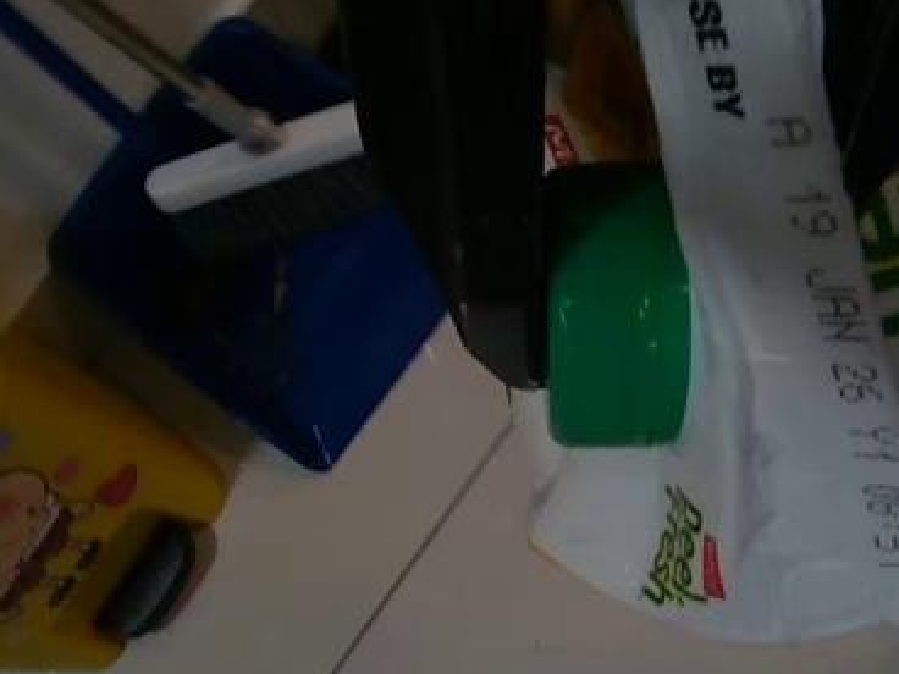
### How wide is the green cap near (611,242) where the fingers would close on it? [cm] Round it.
Probably around 1 cm.

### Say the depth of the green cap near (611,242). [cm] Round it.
I'd say 8 cm.

